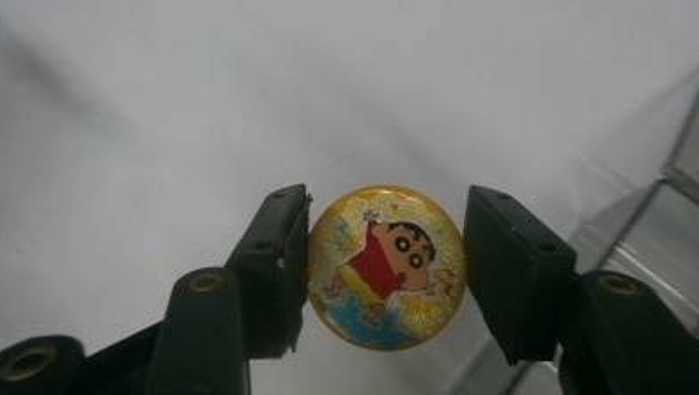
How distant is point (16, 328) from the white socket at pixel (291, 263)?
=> This photo doesn't show any white socket.
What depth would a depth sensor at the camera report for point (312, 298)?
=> 8.6 centimeters
